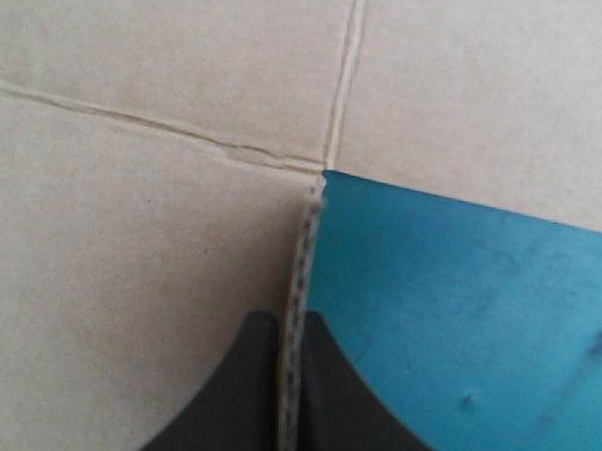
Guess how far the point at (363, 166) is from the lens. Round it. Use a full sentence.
From the look of it, the point at (363, 166) is 15 centimeters from the camera.
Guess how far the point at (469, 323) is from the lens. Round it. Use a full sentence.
From the look of it, the point at (469, 323) is 16 centimeters from the camera.
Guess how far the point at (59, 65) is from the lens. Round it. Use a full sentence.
From the look of it, the point at (59, 65) is 14 centimeters from the camera.
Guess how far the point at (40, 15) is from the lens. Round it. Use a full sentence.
From the look of it, the point at (40, 15) is 14 centimeters from the camera.
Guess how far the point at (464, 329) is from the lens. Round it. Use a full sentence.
From the look of it, the point at (464, 329) is 16 centimeters from the camera.
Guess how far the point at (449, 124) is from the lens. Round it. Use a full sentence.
From the look of it, the point at (449, 124) is 14 centimeters from the camera.
